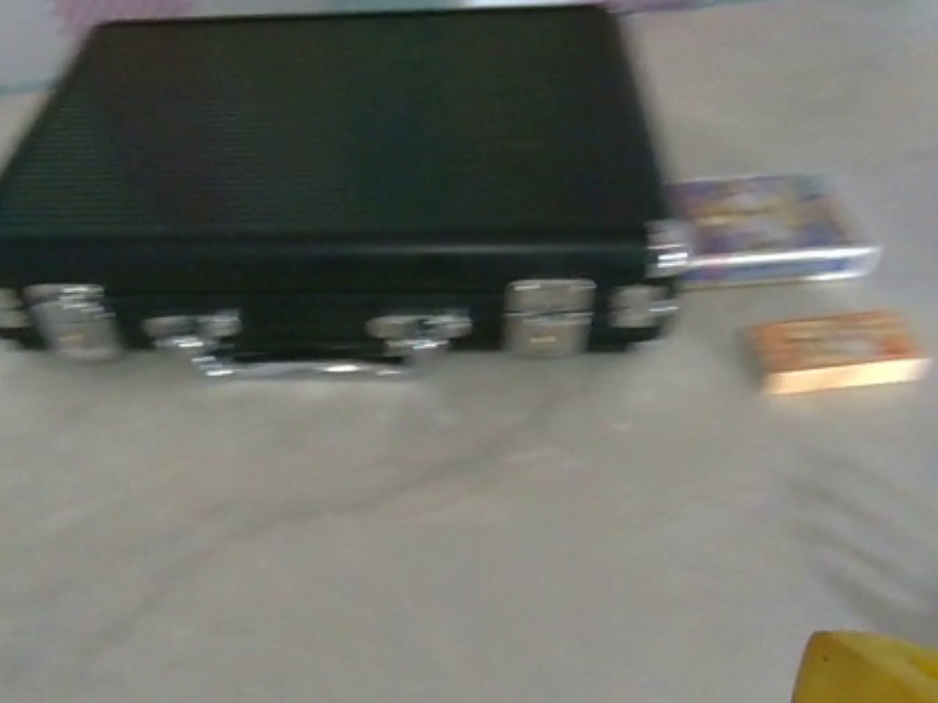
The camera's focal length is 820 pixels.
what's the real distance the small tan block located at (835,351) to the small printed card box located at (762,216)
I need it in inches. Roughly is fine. It comes to 3 inches.
